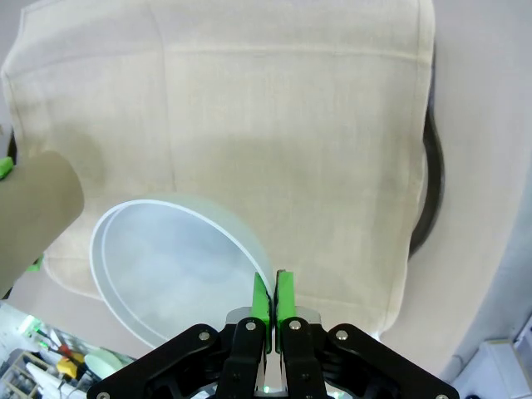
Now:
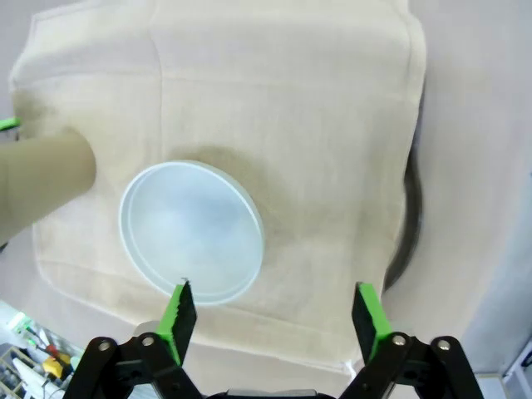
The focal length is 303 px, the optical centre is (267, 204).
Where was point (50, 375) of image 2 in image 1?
[65, 376]
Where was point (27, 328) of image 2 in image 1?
[37, 331]
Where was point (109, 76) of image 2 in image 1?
[107, 57]
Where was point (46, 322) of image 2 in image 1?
[57, 322]
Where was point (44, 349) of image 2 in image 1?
[56, 350]
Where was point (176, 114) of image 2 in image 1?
[182, 88]
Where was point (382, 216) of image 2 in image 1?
[403, 179]
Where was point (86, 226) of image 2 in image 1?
[92, 216]
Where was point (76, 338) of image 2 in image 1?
[89, 336]
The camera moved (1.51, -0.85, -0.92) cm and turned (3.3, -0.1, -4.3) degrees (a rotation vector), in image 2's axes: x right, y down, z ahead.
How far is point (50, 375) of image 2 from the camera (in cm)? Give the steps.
Match in image 1: (65, 376)
Lens distortion: too large to triangulate
Depth by eye ≈ 62.4 cm
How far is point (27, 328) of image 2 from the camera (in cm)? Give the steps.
Match in image 1: (37, 331)
Lens distortion: too large to triangulate
Depth by eye ≈ 62.1 cm
